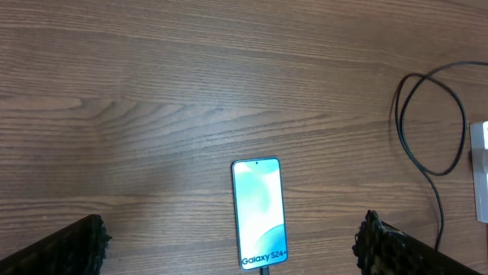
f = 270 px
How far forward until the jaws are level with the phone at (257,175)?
Roughly 10.2 inches
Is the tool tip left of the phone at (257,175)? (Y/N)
Y
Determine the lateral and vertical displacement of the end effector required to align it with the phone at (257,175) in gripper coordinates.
Right: 1.2 inches; down: 6.1 inches
